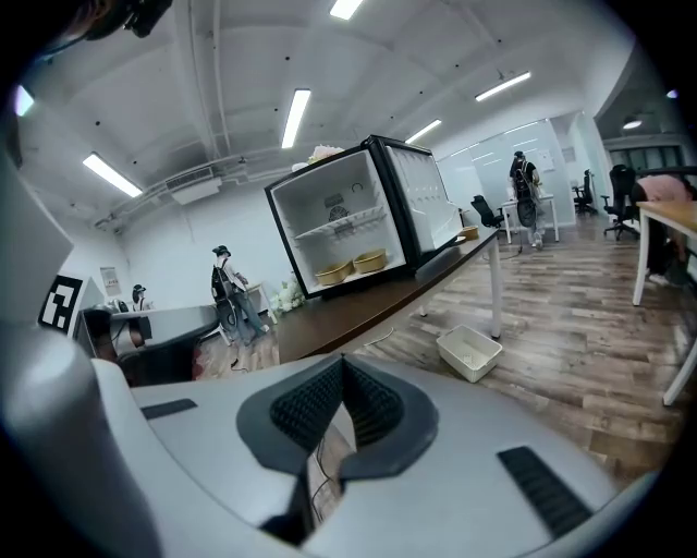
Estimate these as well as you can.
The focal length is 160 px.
Question: Give the depth of point <461, 305> relative to the camera. Answer in m. Reply in plain English.
Answer: Point <461, 305> is at a depth of 1.461 m.

Question: What is the direct line distance between point <229, 277> and point <461, 305> in m? Reply in plain English.
Answer: The real-world distance between point <229, 277> and point <461, 305> is approximately 3.416 m.

Question: Depth reading at point <229, 277> in m? Reply in plain English.
Answer: From the viewpoint of this photo, point <229, 277> is 2.549 m away.

Question: Which is nearer in depth, point <370, 152> or point <258, 235>? Reply in plain English.
Answer: Looking at point <370, 152> and point <258, 235>, what sits nearer the lens is point <370, 152>.

Question: Estimate how far from the lens point <467, 346> is. Answer in m. Reply in plain English.
Answer: Seen from the camera, point <467, 346> lies at a depth of 0.952 m.

Question: How far apart are point <342, 288> and point <474, 365> in real space, point to point in m? Reply in plain English.
Answer: Between point <342, 288> and point <474, 365>, the distance is 0.972 m.

Question: Which of point <474, 365> and point <342, 288> is at the front, depth-wise? Reply in plain English.
Answer: When point <474, 365> and point <342, 288> are compared by distance to the camera, the closer is point <342, 288>.

